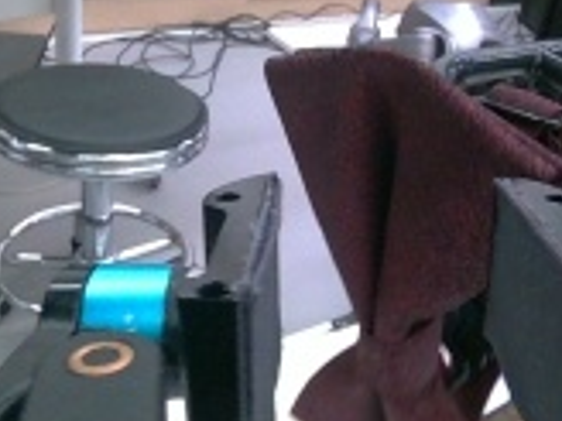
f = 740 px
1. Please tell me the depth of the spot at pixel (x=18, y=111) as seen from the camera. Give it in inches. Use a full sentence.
In camera coordinates, the spot at pixel (x=18, y=111) has a depth of 40 inches.
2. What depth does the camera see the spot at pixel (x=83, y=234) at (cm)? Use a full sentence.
The range from the camera to the spot at pixel (x=83, y=234) is 125 centimeters.
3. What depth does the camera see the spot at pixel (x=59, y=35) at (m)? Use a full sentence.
Along the camera's viewing axis, the spot at pixel (x=59, y=35) is 1.74 meters out.
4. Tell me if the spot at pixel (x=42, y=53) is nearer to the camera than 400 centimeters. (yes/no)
yes
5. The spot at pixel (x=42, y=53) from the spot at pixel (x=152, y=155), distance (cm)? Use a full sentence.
The direct distance between the spot at pixel (x=42, y=53) and the spot at pixel (x=152, y=155) works out to 134 centimeters.
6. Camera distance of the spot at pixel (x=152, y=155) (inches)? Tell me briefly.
The spot at pixel (x=152, y=155) sits 38 inches from the camera.
